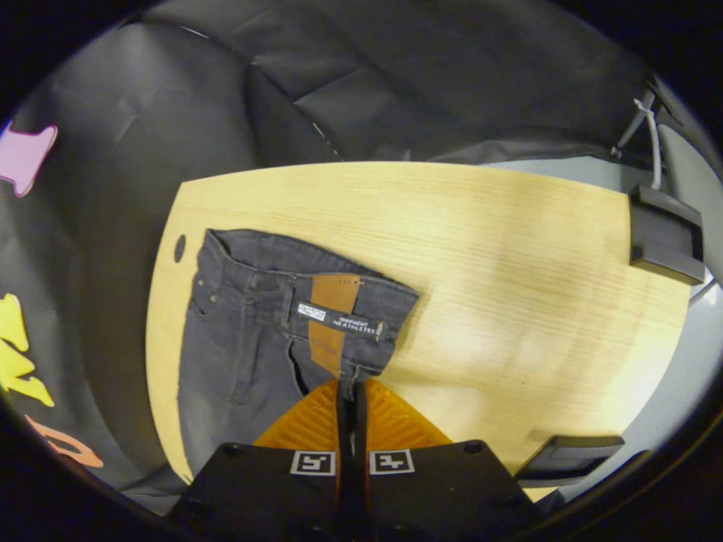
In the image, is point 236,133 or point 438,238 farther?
point 236,133

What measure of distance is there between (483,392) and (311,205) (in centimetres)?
21.9

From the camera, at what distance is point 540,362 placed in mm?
123

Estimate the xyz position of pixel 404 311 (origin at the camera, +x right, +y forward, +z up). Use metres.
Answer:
(0.026, 0.156, -0.028)

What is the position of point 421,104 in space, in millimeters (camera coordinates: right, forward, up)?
(194, 638, 586)

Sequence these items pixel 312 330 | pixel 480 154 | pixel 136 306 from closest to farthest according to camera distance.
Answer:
1. pixel 312 330
2. pixel 136 306
3. pixel 480 154

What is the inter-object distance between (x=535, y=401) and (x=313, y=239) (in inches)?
8.66

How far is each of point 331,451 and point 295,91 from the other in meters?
0.84

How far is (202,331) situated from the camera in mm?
277

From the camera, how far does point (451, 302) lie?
0.15 meters

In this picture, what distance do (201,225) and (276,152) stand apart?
419mm

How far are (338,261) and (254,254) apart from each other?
0.10m

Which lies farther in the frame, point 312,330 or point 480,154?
point 480,154

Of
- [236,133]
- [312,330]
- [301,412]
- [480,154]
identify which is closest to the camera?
[301,412]

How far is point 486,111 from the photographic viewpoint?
61.8cm

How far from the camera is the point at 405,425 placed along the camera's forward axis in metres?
0.09

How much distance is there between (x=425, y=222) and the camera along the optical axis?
0.562ft

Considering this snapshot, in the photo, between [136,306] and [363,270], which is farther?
[136,306]

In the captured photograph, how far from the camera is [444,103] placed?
0.62 metres

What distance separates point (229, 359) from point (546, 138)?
3.797 ft

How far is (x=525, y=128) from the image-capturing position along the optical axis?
2.141 feet

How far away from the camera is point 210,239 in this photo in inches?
11.51

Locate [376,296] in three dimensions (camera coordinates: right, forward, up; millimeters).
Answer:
(10, 164, -18)
